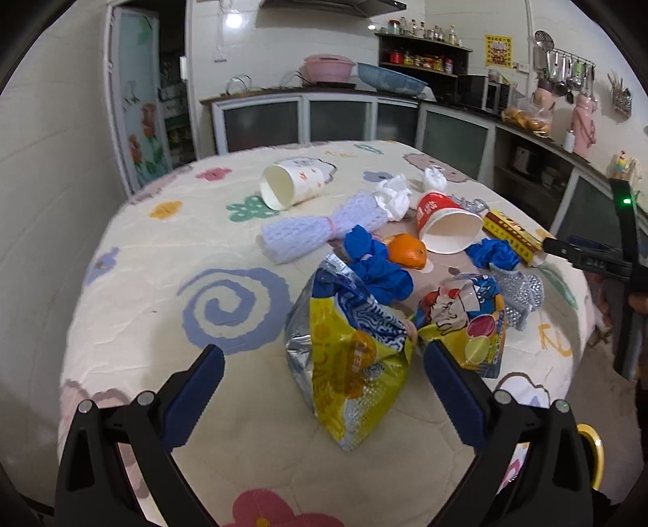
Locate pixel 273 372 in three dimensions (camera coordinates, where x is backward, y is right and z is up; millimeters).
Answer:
(-167, -36, -69)

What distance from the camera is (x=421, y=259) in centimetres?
25.4

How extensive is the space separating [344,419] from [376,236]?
0.230 meters

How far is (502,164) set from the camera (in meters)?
1.131

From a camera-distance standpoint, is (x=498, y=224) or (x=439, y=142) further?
(x=439, y=142)

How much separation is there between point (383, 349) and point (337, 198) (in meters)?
0.309

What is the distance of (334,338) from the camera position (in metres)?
0.119

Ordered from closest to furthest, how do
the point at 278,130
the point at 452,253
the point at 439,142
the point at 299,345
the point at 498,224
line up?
the point at 299,345, the point at 452,253, the point at 498,224, the point at 278,130, the point at 439,142

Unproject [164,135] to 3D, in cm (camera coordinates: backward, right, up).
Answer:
(-168.5, -148.3, 131.1)

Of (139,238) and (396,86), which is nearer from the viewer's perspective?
(139,238)

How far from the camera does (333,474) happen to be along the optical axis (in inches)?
4.57

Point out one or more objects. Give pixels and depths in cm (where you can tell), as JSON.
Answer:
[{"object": "orange peel", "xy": [407, 250], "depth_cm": 25.5}, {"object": "lilac foam net", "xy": [320, 231]}, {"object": "white paper cup", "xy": [290, 183], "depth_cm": 32.8}, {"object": "blue glove", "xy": [373, 263], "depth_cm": 22.9}, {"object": "red paper cup", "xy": [446, 223], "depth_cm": 27.6}, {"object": "patterned tablecloth", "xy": [162, 259], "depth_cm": 25.4}]

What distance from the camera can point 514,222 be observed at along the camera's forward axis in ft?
1.004

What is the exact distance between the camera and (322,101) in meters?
1.153

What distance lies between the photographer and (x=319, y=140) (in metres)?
1.319

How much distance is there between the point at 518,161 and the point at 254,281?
1.645m

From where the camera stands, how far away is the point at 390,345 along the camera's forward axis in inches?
5.62

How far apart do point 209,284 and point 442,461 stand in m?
0.252
